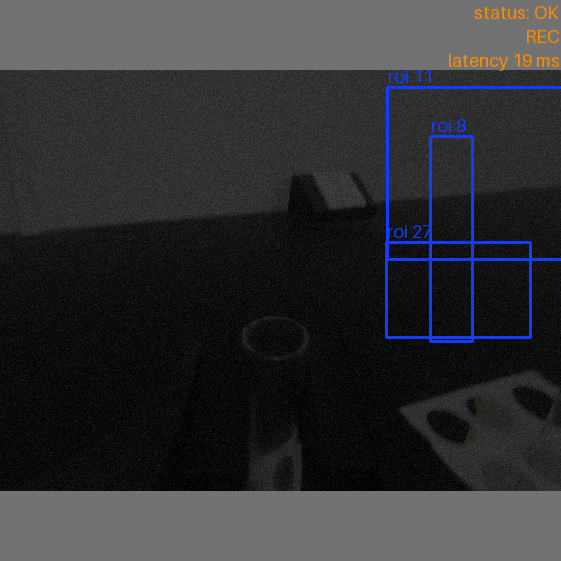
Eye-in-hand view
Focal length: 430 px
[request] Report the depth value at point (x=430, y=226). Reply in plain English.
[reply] Looks like 0.804 meters.
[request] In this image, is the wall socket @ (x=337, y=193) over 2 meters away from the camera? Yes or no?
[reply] No.
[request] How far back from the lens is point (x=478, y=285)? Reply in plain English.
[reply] Somewhere near 0.592 meters.
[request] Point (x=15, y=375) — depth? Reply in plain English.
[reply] I'd estimate 0.351 meters.
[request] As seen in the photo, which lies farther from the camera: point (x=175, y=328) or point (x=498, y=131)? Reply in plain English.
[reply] Point (x=498, y=131) is more distant.
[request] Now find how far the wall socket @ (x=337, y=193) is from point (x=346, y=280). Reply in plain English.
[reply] That's roughly 0.265 meters.
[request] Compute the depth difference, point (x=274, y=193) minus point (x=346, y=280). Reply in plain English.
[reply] 0.224 meters farther.
